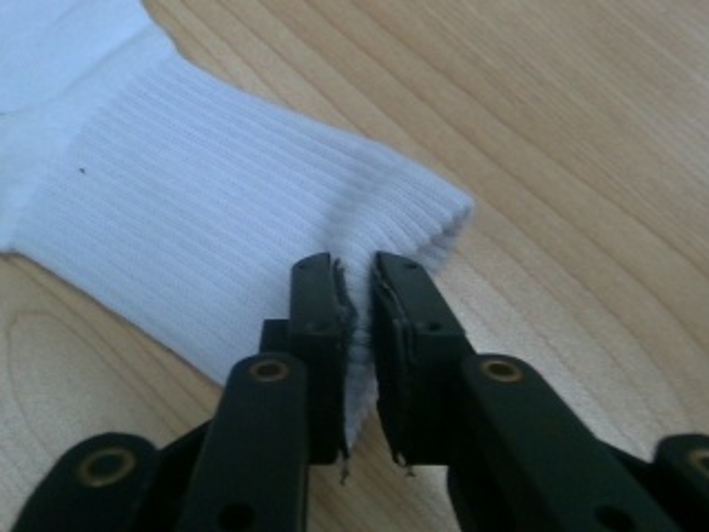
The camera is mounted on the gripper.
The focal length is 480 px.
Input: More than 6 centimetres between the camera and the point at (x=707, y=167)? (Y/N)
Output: Y
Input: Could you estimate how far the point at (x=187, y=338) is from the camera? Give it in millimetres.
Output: ~114 millimetres
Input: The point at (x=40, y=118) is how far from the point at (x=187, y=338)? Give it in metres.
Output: ~0.070 metres
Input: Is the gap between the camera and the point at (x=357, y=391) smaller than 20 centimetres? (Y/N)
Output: Y
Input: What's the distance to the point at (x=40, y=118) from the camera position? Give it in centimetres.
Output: ~11.8 centimetres
